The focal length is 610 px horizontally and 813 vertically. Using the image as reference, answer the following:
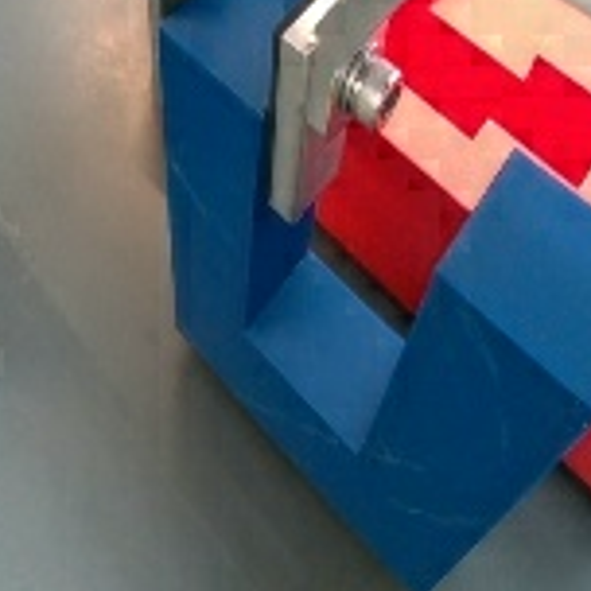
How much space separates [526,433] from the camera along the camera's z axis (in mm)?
117

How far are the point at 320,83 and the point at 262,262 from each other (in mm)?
57

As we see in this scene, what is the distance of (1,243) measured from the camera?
221mm

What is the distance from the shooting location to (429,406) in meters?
0.133

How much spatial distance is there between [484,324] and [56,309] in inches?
6.24

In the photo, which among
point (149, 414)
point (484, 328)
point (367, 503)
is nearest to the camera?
point (484, 328)

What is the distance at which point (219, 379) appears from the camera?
8.42 inches

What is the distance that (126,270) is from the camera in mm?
225

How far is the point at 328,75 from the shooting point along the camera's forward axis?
11.3cm

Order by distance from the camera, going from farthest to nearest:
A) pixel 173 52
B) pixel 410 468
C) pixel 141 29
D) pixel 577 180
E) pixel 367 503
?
1. pixel 141 29
2. pixel 577 180
3. pixel 367 503
4. pixel 410 468
5. pixel 173 52

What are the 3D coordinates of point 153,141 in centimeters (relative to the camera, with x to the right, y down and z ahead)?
(-6.0, -4.9, 25.1)

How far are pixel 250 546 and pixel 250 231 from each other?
0.276 ft

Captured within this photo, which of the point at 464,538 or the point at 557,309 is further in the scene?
the point at 464,538

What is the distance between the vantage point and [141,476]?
0.196 metres

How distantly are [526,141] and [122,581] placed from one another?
0.187 metres

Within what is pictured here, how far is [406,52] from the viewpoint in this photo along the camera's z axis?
0.257 meters

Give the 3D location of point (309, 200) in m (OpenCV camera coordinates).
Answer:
(0.003, -0.017, 0.144)

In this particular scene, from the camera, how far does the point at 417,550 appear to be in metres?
0.172

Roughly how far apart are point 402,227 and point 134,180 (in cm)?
10.8

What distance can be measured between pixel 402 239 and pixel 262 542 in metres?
0.089

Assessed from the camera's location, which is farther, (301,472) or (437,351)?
(301,472)

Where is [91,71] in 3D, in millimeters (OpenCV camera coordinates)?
(-92, -76, 262)

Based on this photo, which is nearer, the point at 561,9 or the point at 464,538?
the point at 464,538
